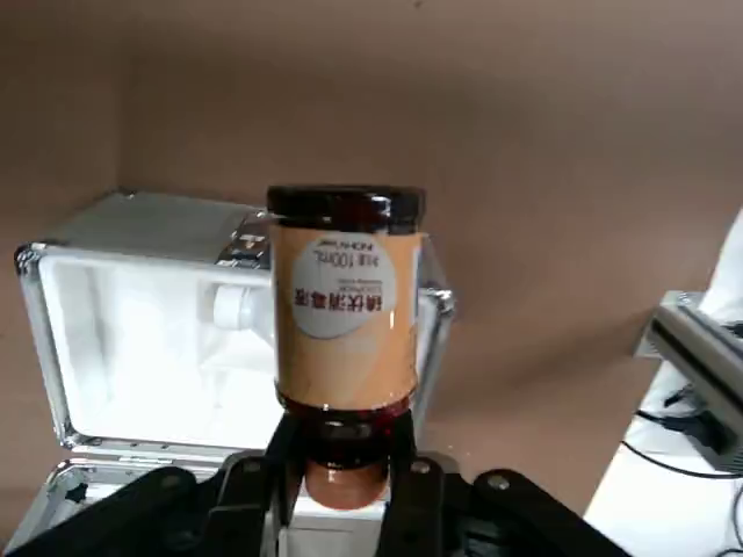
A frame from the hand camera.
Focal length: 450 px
What width must the gripper clear to close on the brown bottle near (344,240) (millimeters)? -> 38
Depth estimate for the brown bottle near (344,240), please. Answer in millimeters. -> 108
